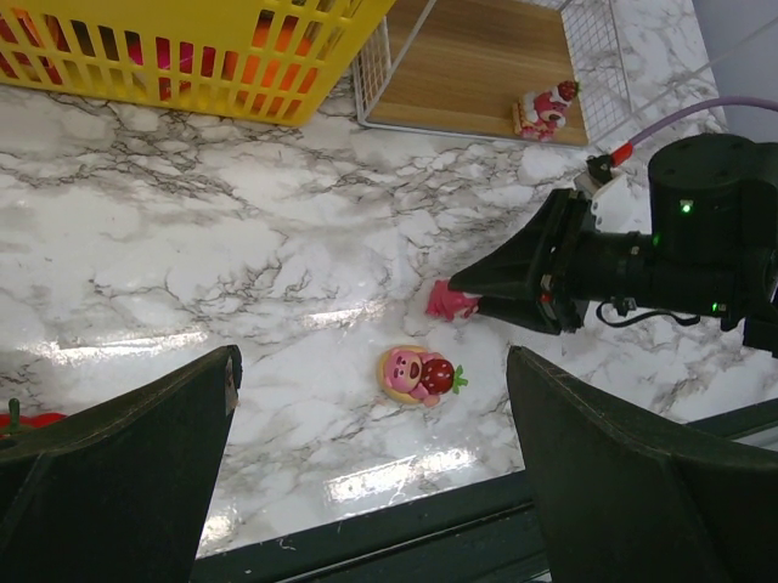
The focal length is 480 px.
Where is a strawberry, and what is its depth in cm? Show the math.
Location: (439, 375)
Opposite edges: (421, 376), (461, 376)
Apparent span = 461 - 421 = 40 px
Real span ~ 3.5 cm
Distance from the camera = focal length * real span / apparent span = 480 * 3.5 / 40 = 42.0 cm
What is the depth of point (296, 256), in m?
0.431
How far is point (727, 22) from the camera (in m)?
0.765
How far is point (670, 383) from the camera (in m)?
0.575
